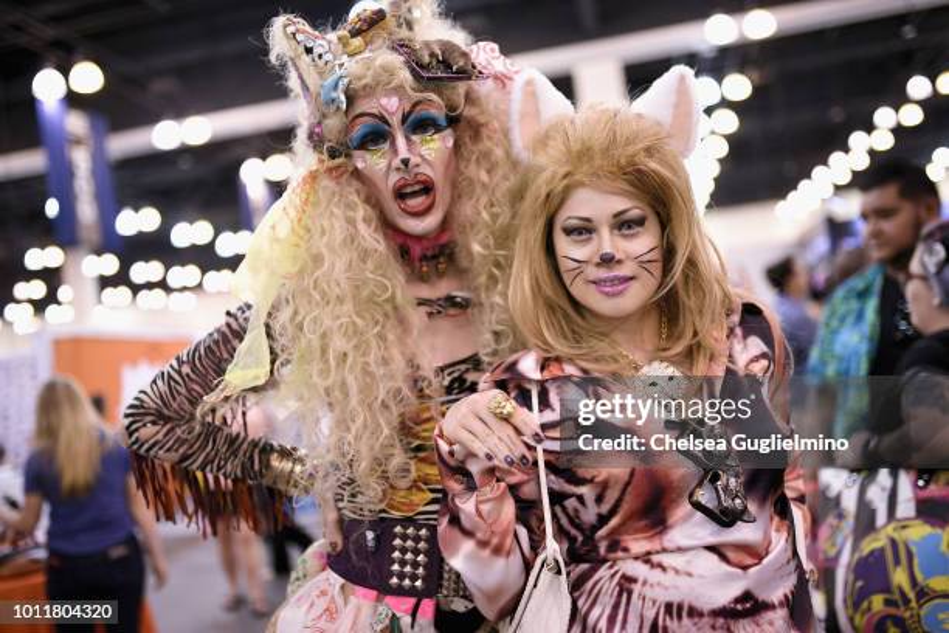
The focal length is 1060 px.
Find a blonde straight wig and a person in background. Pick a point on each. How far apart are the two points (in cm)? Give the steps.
Blonde straight wig: at (634, 176), depth ≈ 151.4 cm
Person in background: at (876, 289), depth ≈ 277.0 cm
Gap in the image plane ≈ 83.4 cm
Depth gap = 277.0 - 151.4 = 125.6 cm
Total distance = sqrt(gap in the image plane^2 + depth gap^2) = sqrt(83.4^2 + 125.6^2) = 150.8 cm
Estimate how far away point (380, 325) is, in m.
1.778
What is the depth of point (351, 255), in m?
1.778
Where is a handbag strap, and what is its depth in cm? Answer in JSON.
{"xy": [543, 478], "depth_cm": 144.7}
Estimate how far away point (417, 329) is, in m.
1.795
